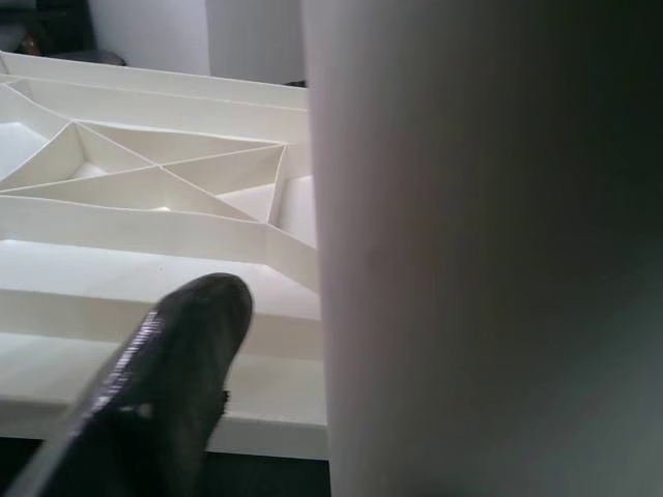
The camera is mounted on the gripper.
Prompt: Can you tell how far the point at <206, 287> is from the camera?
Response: 0.083 meters

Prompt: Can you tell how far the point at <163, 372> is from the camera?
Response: 0.063 meters

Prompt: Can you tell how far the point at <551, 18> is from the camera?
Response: 0.044 meters

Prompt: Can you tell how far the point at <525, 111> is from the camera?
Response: 0.044 meters

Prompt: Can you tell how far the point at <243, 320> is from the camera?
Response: 0.088 meters

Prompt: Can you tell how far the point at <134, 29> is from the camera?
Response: 0.824 meters

